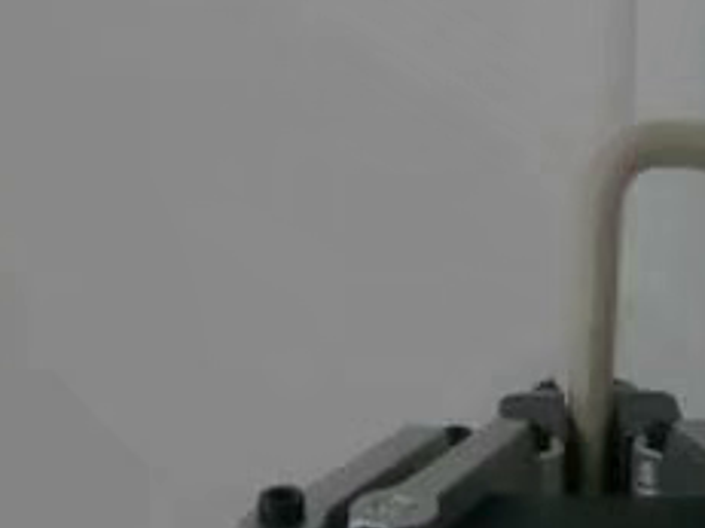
Question: From this vantage point, how far off is the surface at (x=38, y=474)?
1) 89 cm
2) 57 cm
Answer: 2

Question: I'm checking: the surface at (x=489, y=74) further than 30 cm from the camera?
1) No
2) Yes
Answer: 2

Question: From where this photo was taken, how far away is the surface at (x=340, y=389)?
1) 55 cm
2) 85 cm
Answer: 1

Question: Less than 100 cm between the lens and the surface at (x=233, y=184)?
1) Yes
2) No
Answer: 1

Question: How far is it from the surface at (x=489, y=74) over to the surface at (x=233, y=184)?
1) 52 cm
2) 27 cm
3) 14 cm
4) 98 cm
Answer: 3

Question: i need the depth for the surface at (x=544, y=160)
1) 115 cm
2) 52 cm
3) 170 cm
4) 78 cm
Answer: 2

Question: What's the z-distance of the surface at (x=7, y=520) from the camera?
1) 97 cm
2) 58 cm
Answer: 2

